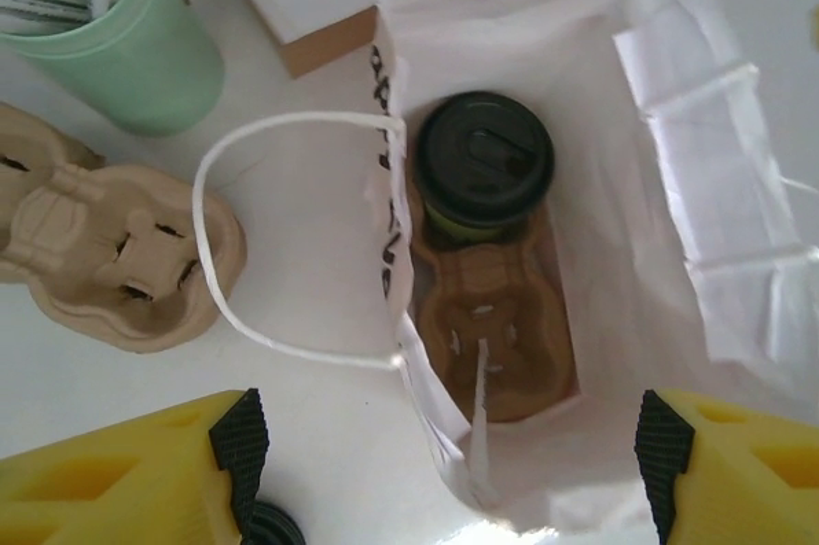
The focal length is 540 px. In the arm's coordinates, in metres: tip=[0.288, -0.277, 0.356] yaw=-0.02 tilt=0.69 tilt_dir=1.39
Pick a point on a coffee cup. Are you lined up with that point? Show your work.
Coffee cup: pixel (484, 158)
Spot straight below the gripper: (415, 380)
Gap right in the image ≈ 0.049 m
Gap up in the image ≈ 0.119 m
Image right, in the arm's axes = (cos(yaw), sin(yaw)) = (cos(-0.02), sin(-0.02)) = (1.000, -0.020)
Image up, in the arm's axes = (-sin(yaw), cos(yaw)) = (0.020, 1.000)
Move = gap right * image right + gap up * image up = 0.049 * (1.000, -0.020) + 0.119 * (0.020, 1.000) = (0.051, 0.118) m
Target = tip + move = (0.288, -0.277) + (0.051, 0.118) = (0.339, -0.159) m
Length of the move = sqrt(0.051^2 + 0.118^2) = 0.129 m
Lined up (within 0.02 m)? 0.129 >= 0.02, so no
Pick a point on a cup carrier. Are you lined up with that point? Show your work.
Cup carrier: pixel (492, 332)
Spot straight below the gripper: (415, 380)
Gap right in the image ≈ 0.076 m
Gap up in the image ≈ 0.019 m
Image right, in the arm's axes = (cos(yaw), sin(yaw)) = (cos(-0.02), sin(-0.02)) = (1.000, -0.020)
Image up, in the arm's axes = (-sin(yaw), cos(yaw)) = (0.020, 1.000)
Move = gap right * image right + gap up * image up = 0.076 * (1.000, -0.020) + 0.019 * (0.020, 1.000) = (0.076, 0.017) m
Target = tip + move = (0.288, -0.277) + (0.076, 0.017) = (0.364, -0.260) m
Length of the move = sqrt(0.076^2 + 0.017^2) = 0.078 m
Lined up (within 0.02 m)? 0.078 >= 0.02, so no
